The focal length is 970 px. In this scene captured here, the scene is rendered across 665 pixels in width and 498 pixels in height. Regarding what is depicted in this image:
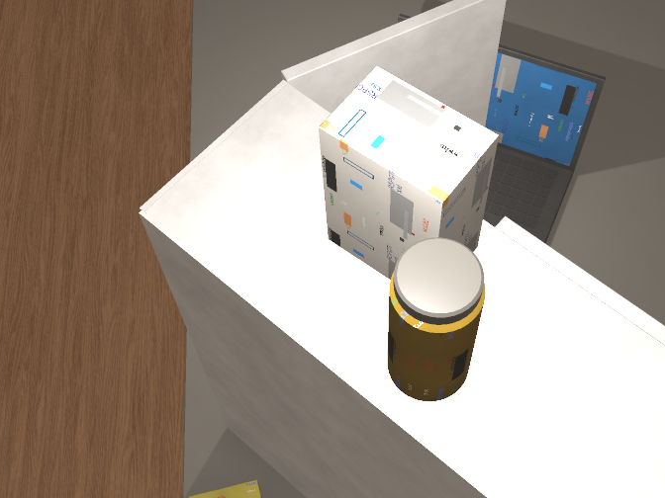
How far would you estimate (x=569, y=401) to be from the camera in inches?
28.81

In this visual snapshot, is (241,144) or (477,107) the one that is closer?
(241,144)

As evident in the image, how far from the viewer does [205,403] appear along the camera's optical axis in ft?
4.42

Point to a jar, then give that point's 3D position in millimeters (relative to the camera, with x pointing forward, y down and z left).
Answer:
(433, 317), at (605, 43, -63)

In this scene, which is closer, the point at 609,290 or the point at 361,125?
the point at 361,125

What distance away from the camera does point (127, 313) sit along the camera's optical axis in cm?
223.4

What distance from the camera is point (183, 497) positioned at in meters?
1.29

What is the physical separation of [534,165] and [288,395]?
2.405 ft

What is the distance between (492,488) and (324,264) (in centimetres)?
22.4

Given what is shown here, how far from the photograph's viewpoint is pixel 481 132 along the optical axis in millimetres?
661

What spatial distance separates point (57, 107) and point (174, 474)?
1.05 meters

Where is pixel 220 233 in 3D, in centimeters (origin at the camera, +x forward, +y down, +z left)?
(81.5, -1.3, 9.4)

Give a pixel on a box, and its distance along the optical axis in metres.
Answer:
(402, 171), 0.648 metres

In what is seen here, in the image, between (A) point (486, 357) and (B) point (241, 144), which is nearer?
(A) point (486, 357)

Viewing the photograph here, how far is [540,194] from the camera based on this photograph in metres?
1.48

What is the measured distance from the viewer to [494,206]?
146.9cm

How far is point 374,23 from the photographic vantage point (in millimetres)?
1671

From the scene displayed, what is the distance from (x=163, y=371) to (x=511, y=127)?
1.05 meters

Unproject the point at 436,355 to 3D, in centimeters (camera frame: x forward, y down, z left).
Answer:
(65.1, 7.1, -7.0)
